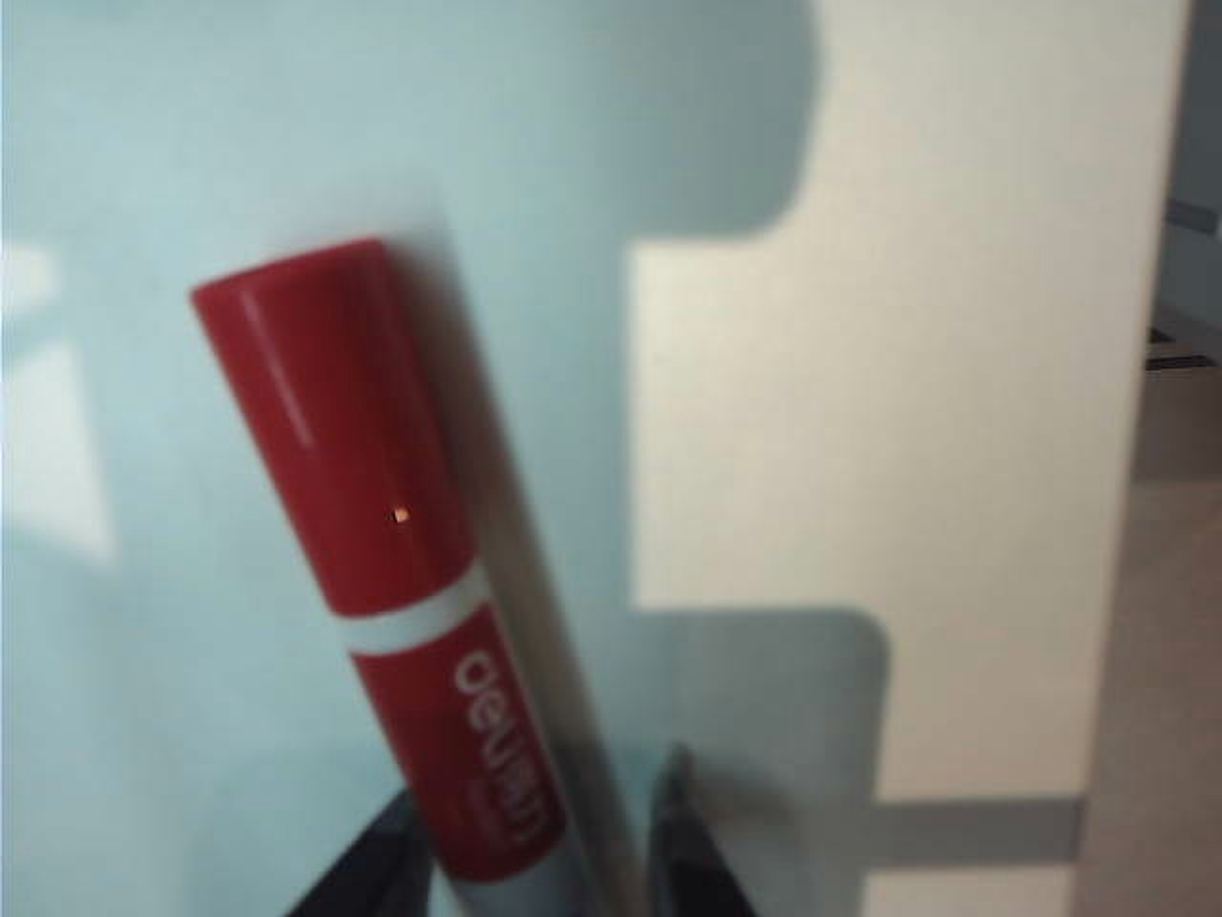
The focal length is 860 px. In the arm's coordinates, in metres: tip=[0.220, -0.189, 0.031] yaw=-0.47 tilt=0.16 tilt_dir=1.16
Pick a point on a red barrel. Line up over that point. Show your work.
Red barrel: at (392, 575)
Going straight down, the gripper lands at: (542, 808)
Error right in the image: about -0.012 m
Error up in the image: about 0.032 m
Image right, in the arm's axes = (cos(yaw), sin(yaw)) = (cos(-0.47), sin(-0.47)) = (0.892, -0.453)
Image up, in the arm's axes = (-sin(yaw), cos(yaw)) = (0.453, 0.892)
Move = error right * image right + error up * image up = -0.012 * (0.892, -0.453) + 0.032 * (0.453, 0.892) = (0.004, 0.034) m
New position = tip + move = (0.220, -0.189) + (0.004, 0.034) = (0.224, -0.155) m
Length of the move = sqrt(0.004^2 + 0.034^2) = 0.034 m
Already lined up (within 0.02 m)? 0.034 >= 0.02, so no
